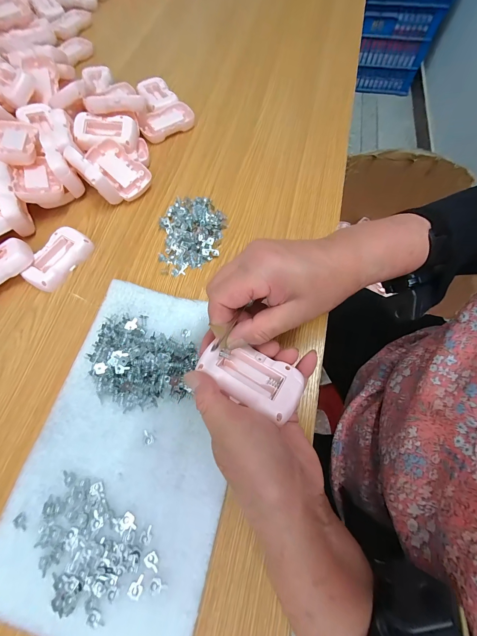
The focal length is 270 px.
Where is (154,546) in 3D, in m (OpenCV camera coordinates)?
(-0.071, 0.193, 0.228)

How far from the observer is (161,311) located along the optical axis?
311 millimetres

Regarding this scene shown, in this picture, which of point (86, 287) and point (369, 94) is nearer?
point (86, 287)

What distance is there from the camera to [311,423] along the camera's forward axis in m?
0.263

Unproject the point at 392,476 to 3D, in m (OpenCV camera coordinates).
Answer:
(0.141, 0.146, 0.248)

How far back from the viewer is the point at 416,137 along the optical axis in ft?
5.073

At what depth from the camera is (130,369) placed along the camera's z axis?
0.882 ft

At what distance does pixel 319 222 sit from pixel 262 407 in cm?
27.8

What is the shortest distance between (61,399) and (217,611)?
0.764ft

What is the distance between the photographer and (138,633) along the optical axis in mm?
207

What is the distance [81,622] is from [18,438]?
0.541 feet

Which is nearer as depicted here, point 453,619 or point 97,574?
point 453,619

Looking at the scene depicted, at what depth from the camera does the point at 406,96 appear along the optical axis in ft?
5.358

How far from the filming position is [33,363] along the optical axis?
302mm

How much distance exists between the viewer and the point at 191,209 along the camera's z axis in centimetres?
37.4

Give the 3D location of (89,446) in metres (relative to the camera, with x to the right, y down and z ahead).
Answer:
(-0.142, 0.123, 0.258)

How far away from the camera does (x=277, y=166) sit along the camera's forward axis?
404 millimetres

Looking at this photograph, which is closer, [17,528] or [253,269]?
[253,269]

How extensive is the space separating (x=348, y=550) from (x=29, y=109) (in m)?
0.649

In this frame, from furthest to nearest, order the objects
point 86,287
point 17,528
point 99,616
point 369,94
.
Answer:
point 369,94 → point 86,287 → point 17,528 → point 99,616

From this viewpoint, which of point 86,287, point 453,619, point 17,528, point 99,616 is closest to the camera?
point 453,619

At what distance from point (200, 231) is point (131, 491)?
295 millimetres

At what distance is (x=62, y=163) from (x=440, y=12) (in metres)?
1.901
